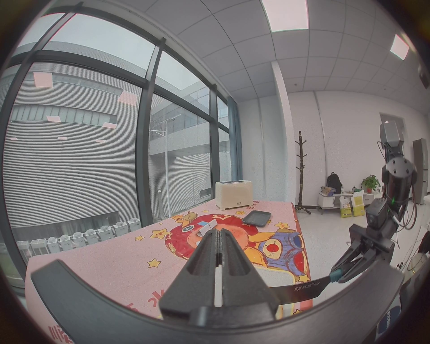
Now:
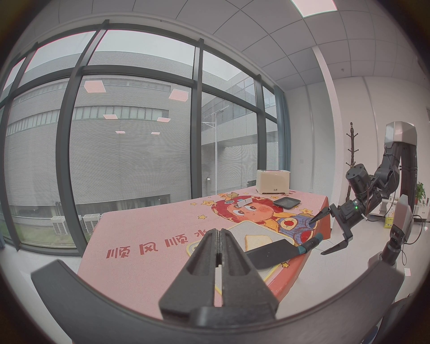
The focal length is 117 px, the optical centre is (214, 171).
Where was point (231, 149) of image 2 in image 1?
[181, 158]
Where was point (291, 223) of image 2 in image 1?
[276, 247]
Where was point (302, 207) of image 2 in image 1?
[275, 221]
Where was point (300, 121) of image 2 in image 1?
[251, 132]
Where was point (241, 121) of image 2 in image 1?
[192, 131]
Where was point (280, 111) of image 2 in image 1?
[232, 122]
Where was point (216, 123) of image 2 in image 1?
[166, 131]
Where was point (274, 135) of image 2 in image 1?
[226, 145]
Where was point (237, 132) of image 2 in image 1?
[190, 141]
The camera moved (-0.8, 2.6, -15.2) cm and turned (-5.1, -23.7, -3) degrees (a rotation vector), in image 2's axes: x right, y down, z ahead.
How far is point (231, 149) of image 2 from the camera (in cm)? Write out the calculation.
Match in image 1: (181, 158)
Lens distortion: small
Without the rotation = (181, 158) rotated by (5.1, 23.7, 3) degrees = (231, 147)
Shift in y = 147 - 149 = -2 px, too small to triangulate
Estimated depth ≈ 177.6 cm
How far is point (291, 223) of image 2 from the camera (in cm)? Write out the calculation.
Match in image 1: (276, 247)
Lens distortion: too large to triangulate
Estimated depth ≈ 36.5 cm
